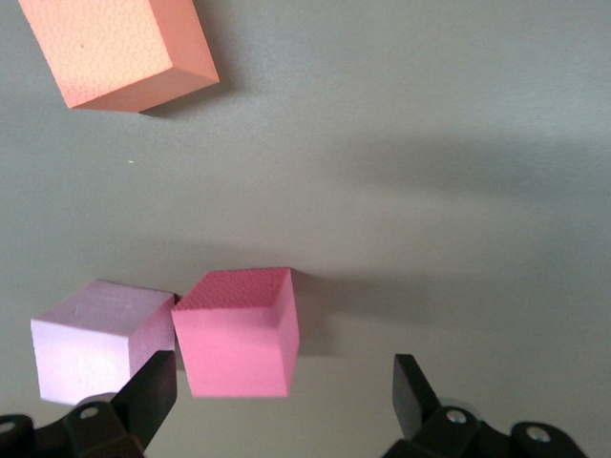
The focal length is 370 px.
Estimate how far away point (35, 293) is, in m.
0.29
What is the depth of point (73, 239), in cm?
26.9
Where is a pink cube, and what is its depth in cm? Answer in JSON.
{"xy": [236, 320], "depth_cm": 20.6}
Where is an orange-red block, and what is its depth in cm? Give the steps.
Location: (117, 54)
Edges: (45, 55), (210, 55)
Size in pixels = 210 - 45 = 165 px
Real size ≈ 8.1 cm
Depth = focal length × real size / size in pixels = 370 × 8.1 / 165 = 18.2 cm
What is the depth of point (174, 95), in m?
0.22
